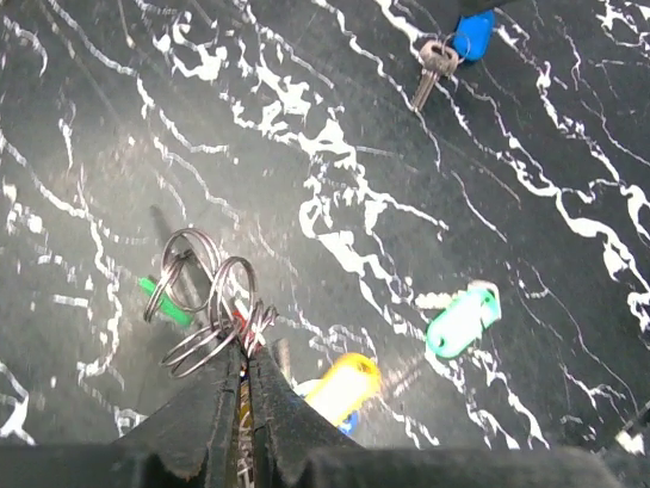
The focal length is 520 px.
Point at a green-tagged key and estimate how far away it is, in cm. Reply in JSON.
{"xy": [456, 328], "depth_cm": 29.0}
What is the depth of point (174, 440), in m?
0.077
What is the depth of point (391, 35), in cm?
33.0
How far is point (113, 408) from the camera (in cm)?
25.5
